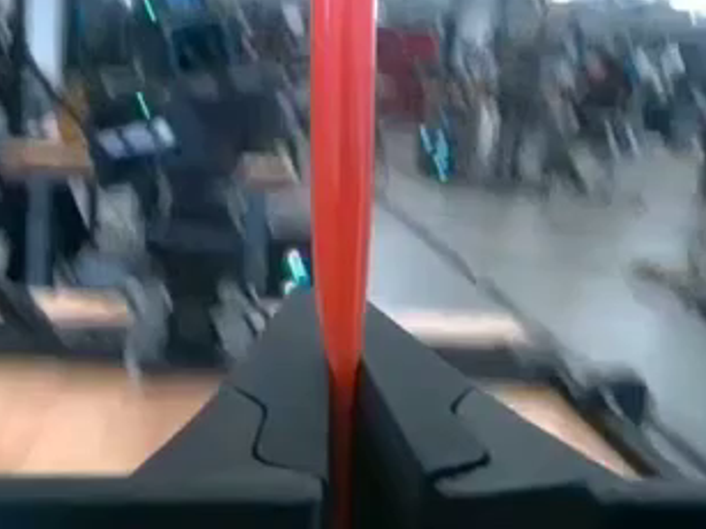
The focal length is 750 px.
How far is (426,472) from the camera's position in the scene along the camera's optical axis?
6.4 centimetres

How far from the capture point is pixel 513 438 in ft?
0.223

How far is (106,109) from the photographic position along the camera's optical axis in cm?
51.2

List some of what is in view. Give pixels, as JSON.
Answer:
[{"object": "thin red utensil", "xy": [341, 74]}]

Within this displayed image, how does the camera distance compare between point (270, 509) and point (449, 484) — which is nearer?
point (270, 509)

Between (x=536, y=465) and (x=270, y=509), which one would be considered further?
(x=536, y=465)

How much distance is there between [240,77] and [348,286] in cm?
46.3

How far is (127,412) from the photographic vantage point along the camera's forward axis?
68.4 centimetres

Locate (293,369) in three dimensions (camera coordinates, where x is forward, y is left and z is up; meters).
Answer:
(0.079, 0.006, -0.011)

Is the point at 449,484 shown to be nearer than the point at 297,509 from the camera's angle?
No

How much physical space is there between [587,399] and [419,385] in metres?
0.779

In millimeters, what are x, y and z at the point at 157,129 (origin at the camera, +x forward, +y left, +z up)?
(522, 142, 98)

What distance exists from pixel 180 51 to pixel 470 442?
0.499 metres

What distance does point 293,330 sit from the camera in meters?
0.090

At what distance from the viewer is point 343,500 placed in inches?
3.51

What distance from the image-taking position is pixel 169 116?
52.1 cm

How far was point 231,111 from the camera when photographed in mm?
529

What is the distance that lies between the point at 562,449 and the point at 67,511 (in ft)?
0.148
